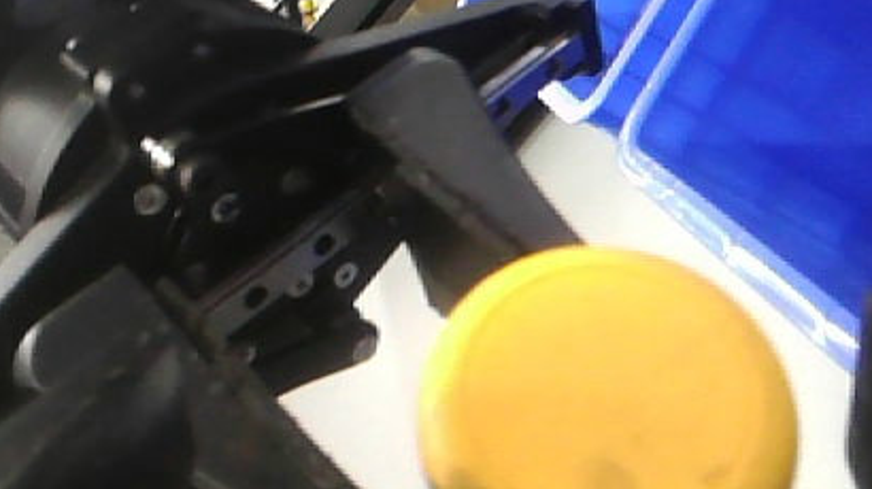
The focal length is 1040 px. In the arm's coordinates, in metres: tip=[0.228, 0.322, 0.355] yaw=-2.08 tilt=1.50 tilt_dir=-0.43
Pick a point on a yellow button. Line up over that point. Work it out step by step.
Yellow button: at (611, 424)
Spot straight below the gripper: (524, 394)
Gap right in the picture ~ 0.010 m
Gap up in the picture ~ -0.013 m
Picture right, in the arm's axes = (cos(yaw), sin(yaw)) = (cos(-2.08), sin(-2.08)) = (-0.487, -0.873)
Picture up, in the arm's axes = (-sin(yaw), cos(yaw)) = (0.873, -0.487)
Move = gap right * picture right + gap up * picture up = 0.010 * (-0.487, -0.873) + (-0.013) * (0.873, -0.487) = (-0.016, -0.002) m
Goal = tip + move = (0.228, 0.322) + (-0.016, -0.002) = (0.212, 0.320) m
Distance to move = sqrt((-0.016)**2 + (-0.002)**2) = 0.016 m
Lined up already (within 0.02 m)? 0.016 < 0.02, so yes
